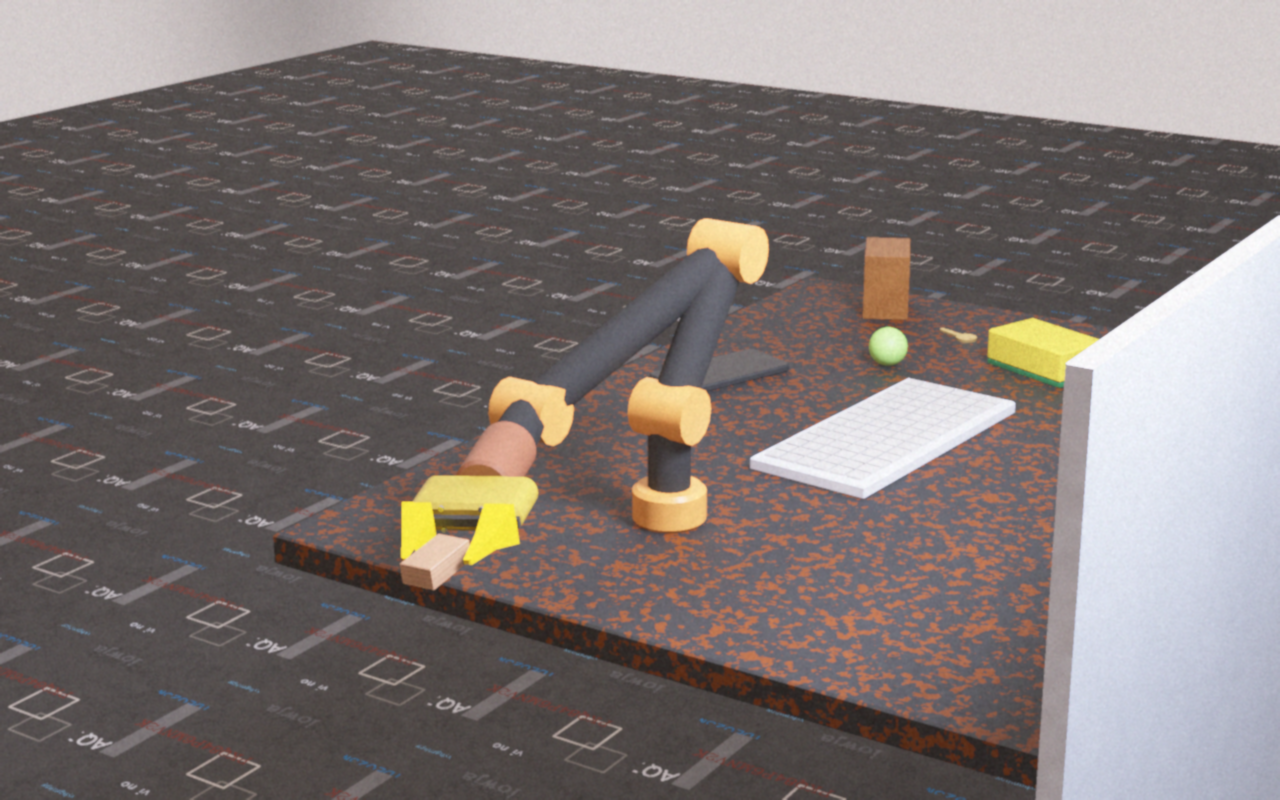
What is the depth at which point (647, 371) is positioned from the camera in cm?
230.7

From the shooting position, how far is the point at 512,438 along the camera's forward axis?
174.8 cm

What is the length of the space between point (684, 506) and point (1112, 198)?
4225mm

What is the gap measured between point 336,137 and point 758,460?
4836 millimetres

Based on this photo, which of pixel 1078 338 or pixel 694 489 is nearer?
pixel 694 489

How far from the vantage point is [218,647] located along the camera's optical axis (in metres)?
3.16

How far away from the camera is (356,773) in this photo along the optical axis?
279.2cm

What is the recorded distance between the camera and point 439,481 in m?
1.71

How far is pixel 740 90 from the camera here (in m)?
7.36

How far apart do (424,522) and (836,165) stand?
4.72 metres

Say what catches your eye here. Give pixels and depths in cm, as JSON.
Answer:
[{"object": "ball", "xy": [888, 346], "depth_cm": 229.8}, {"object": "keyboard", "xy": [882, 437], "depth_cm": 205.7}]

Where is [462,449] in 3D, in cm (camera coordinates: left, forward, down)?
(17.9, 207.7, 5.0)

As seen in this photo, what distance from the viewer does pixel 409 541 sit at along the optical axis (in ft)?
5.35

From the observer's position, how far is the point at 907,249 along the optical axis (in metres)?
2.49

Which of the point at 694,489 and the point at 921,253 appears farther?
the point at 921,253

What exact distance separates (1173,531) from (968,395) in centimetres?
60.1

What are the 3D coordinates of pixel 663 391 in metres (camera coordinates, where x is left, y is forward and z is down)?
(-0.021, 1.848, -0.008)

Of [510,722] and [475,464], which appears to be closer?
[475,464]
